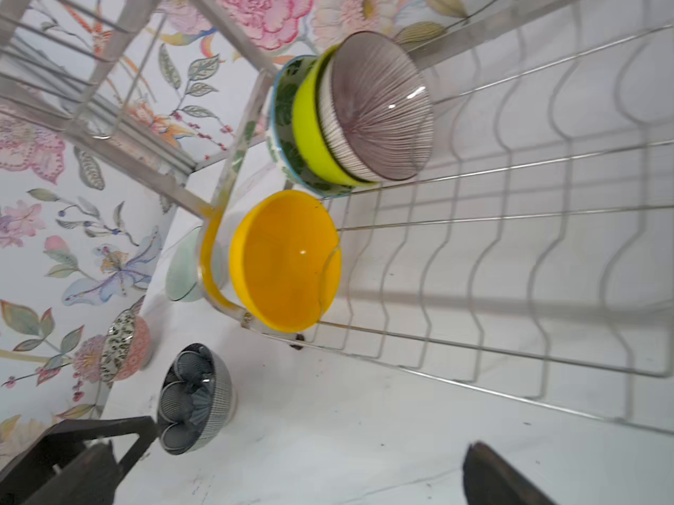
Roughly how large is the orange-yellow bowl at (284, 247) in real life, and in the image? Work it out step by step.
Actual size ~ 10.8 cm
Opposite edges: (285, 191), (285, 331)
Size in the image = 331 - 191 = 140 px
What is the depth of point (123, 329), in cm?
66.1
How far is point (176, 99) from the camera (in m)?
0.688
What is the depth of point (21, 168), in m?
0.669
